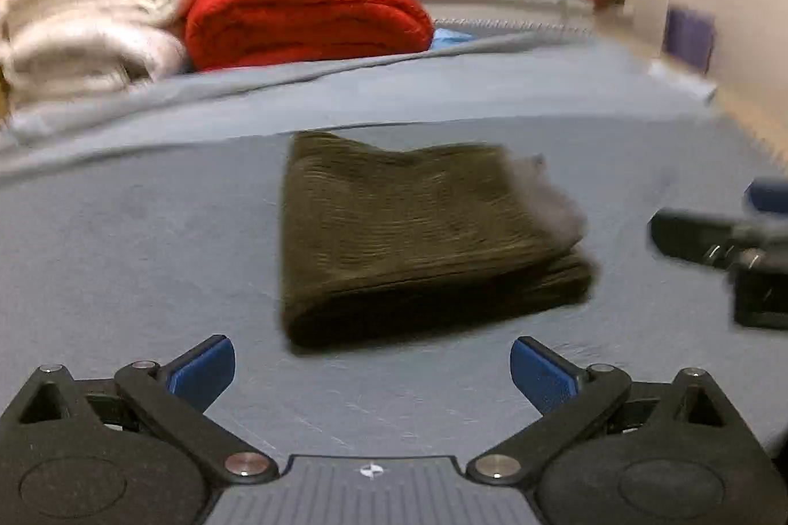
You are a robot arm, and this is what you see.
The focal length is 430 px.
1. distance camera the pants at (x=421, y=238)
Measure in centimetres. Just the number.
41.3
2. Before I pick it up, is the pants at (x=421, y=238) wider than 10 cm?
Yes
